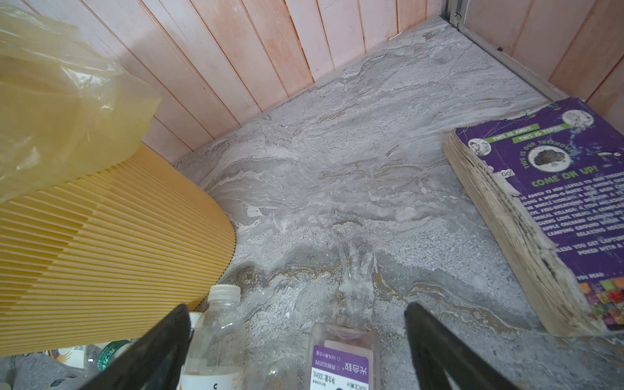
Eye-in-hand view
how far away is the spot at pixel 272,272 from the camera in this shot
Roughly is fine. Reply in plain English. The spot at pixel 272,272 has a depth from the camera of 12 inches.
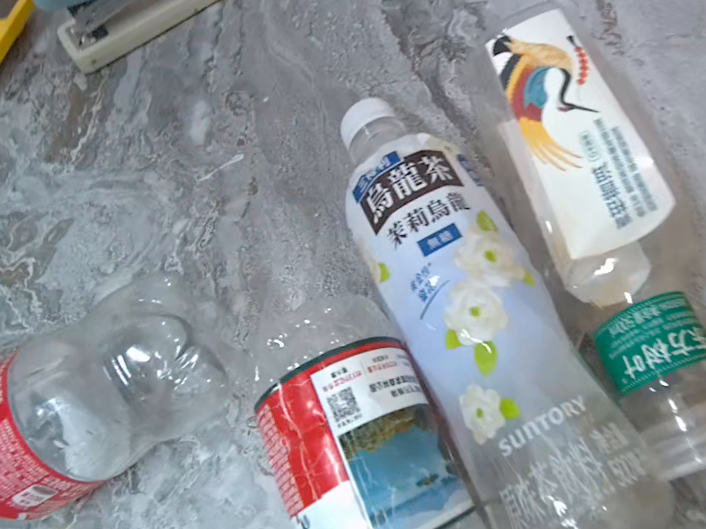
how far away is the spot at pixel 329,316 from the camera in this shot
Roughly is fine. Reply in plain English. The spot at pixel 329,316 has a depth from the camera of 7 inches.
